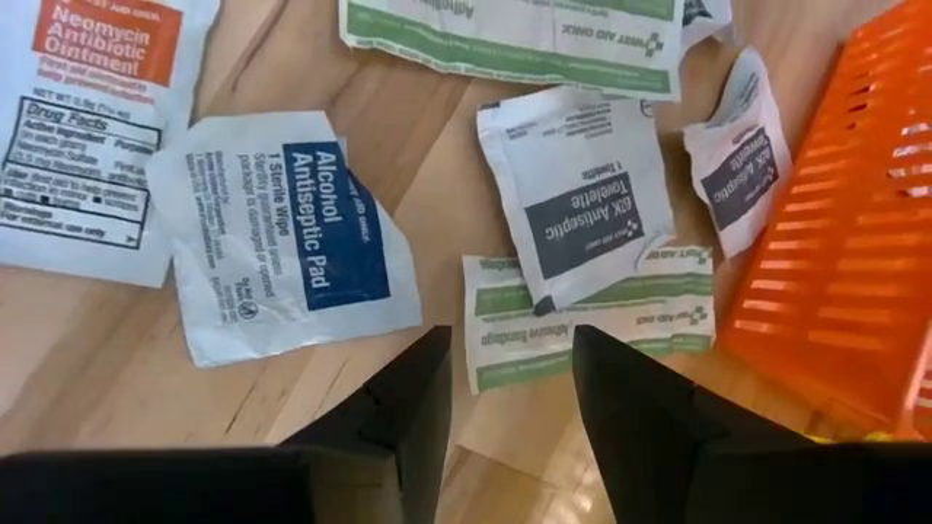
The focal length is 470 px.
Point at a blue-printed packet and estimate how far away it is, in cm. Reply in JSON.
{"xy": [296, 278], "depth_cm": 10.0}
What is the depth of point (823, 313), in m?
0.123
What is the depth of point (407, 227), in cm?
11.2
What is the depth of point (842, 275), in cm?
12.3
